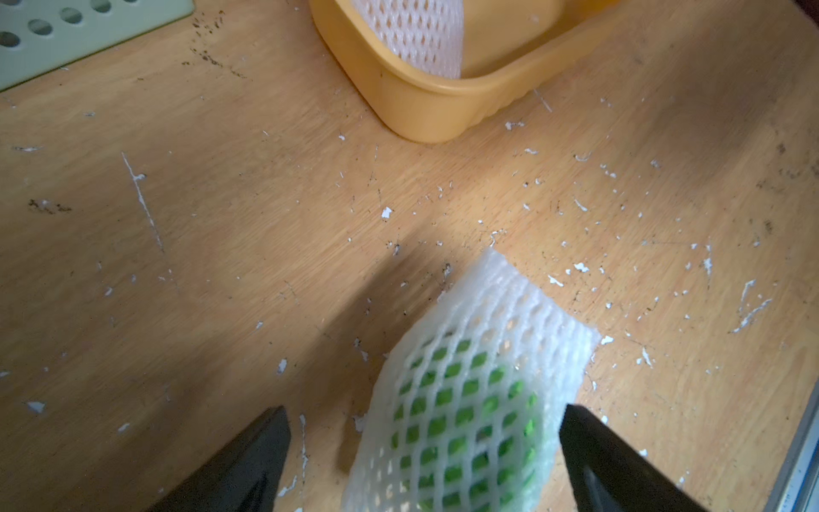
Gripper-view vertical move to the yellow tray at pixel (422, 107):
Up.
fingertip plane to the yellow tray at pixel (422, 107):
4.4 inches.
